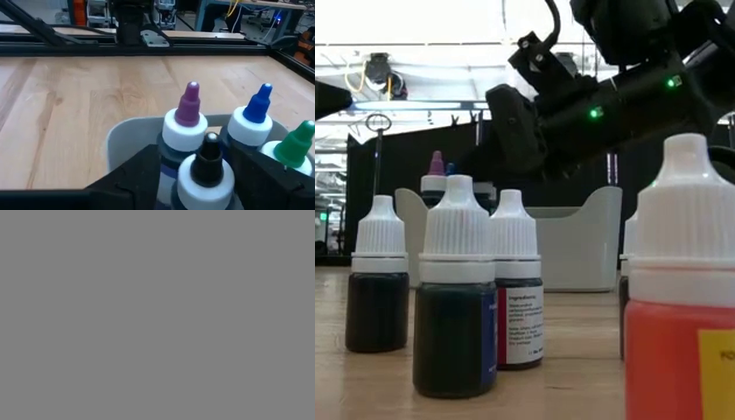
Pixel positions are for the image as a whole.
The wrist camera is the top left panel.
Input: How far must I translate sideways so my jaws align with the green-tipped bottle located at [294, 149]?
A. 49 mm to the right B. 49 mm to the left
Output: A.
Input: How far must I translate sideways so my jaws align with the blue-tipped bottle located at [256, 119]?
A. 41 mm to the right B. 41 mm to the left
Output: A.
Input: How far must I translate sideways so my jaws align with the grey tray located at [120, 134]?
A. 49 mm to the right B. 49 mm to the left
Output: B.
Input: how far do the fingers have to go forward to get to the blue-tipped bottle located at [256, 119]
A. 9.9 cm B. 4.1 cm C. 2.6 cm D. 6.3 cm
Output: C.
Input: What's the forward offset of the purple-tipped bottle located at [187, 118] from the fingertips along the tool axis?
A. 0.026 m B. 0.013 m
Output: B.
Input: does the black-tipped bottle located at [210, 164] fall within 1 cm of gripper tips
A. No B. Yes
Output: A.
